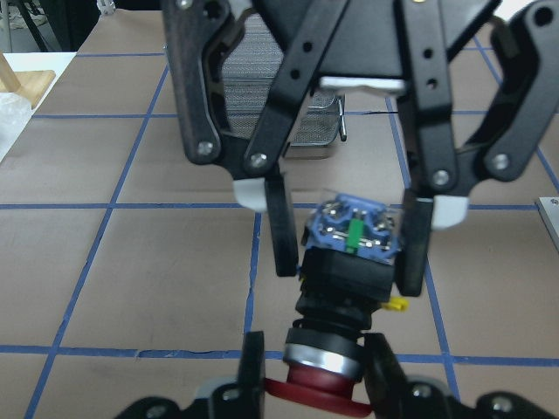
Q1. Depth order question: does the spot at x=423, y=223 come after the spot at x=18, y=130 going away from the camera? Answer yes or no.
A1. no

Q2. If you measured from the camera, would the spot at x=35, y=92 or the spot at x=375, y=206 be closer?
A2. That's the spot at x=375, y=206.

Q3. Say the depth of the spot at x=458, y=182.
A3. I'd say 138 mm.

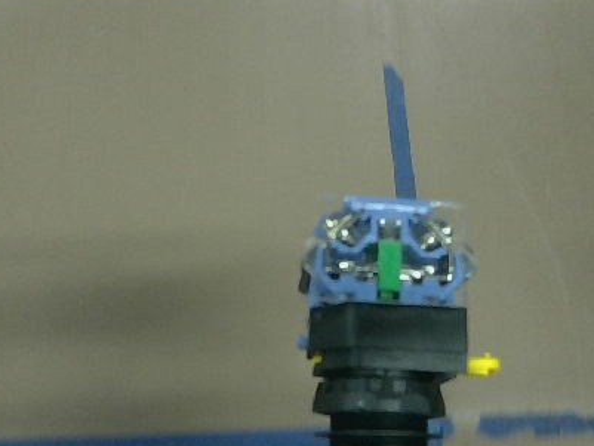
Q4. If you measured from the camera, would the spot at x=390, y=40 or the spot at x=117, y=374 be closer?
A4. That's the spot at x=117, y=374.

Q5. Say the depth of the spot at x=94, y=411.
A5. I'd say 298 mm.

